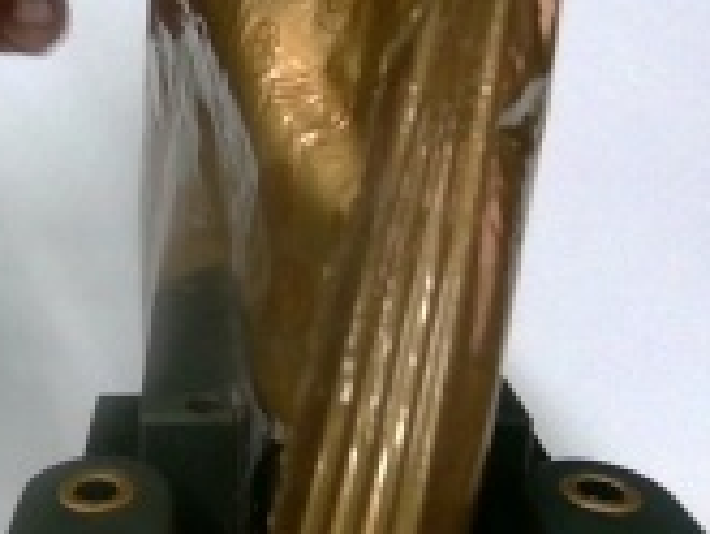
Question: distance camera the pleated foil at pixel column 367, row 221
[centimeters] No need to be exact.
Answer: Estimated at 8cm.

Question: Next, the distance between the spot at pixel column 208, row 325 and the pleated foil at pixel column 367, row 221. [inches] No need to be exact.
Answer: I'd say 1in.

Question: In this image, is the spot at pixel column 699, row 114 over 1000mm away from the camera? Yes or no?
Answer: No

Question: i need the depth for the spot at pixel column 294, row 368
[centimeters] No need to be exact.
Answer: Close to 8cm.

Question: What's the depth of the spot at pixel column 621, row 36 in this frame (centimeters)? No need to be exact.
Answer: Looks like 47cm.

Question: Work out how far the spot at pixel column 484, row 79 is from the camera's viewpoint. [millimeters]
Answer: The spot at pixel column 484, row 79 sits about 79mm away.

